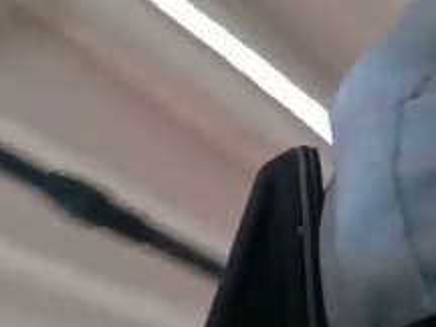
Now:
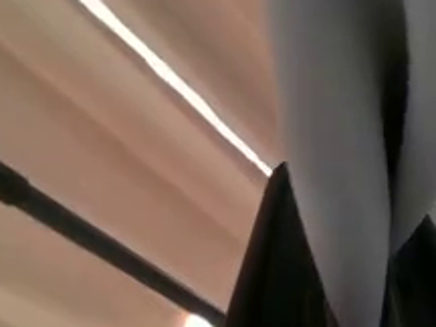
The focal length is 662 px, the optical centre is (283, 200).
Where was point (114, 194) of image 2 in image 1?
[223, 196]
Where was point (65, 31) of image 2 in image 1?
[172, 50]
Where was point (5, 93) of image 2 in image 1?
[119, 112]
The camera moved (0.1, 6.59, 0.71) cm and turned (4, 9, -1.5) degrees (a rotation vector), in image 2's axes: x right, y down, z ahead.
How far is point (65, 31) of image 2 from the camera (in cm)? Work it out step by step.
In image 1: (172, 50)
Lens distortion: small
Without the rotation = (172, 50) rotated by (-4, -9, 1.5) degrees = (67, 89)
Shift in y = 89 - 31 = 58 px
Pixels from centre = 89 - 200 = -111 px
Depth = (focal length * move down - pixels from centre * move ahead) / shift = (662 * 6.59 - (-111) * 0.71) / 58 = (4362.58 - (-78.81)) / 58 = 4441.39 / 58 = 76.6 cm
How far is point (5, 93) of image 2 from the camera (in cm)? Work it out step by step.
In image 1: (119, 112)
Lens distortion: small
Without the rotation = (119, 112) rotated by (-4, -9, 1.5) degrees = (7, 149)
Shift in y = 149 - 93 = 56 px
Pixels from centre = 149 - 200 = -51 px
Depth = (focal length * move down - pixels from centre * move ahead) / shift = (662 * 6.59 - (-51) * 0.71) / 56 = (4362.58 - (-36.21)) / 56 = 4398.79 / 56 = 78.5 cm
